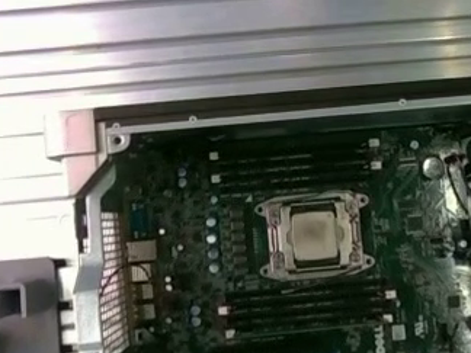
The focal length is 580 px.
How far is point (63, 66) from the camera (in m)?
0.55
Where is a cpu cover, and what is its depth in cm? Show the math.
Location: (272, 256)
Edges: (268, 240), (359, 230)
Size in pixels = sqrt((359 - 268)^2 + (240 - 230)^2) = 92 px
Physical size ≈ 8.3 cm
Distance from the camera = focal length * physical size / size in pixels = 580 * 8.3 / 92 = 52.3 cm
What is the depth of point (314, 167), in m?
0.53
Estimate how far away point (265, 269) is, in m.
0.52
